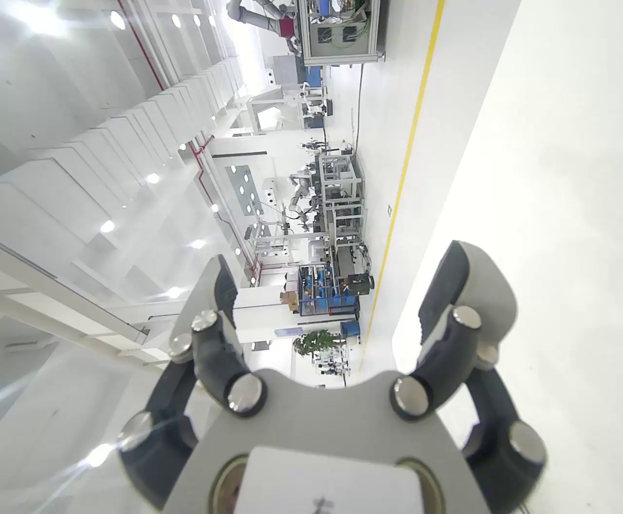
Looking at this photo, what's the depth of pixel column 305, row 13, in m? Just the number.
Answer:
2.280
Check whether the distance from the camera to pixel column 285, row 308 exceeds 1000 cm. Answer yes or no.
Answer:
No
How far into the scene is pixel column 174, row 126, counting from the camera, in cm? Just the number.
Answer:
438.7
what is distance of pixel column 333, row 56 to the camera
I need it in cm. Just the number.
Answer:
246.0
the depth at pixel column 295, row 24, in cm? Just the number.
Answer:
245.5
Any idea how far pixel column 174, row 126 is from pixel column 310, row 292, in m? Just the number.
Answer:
4.672
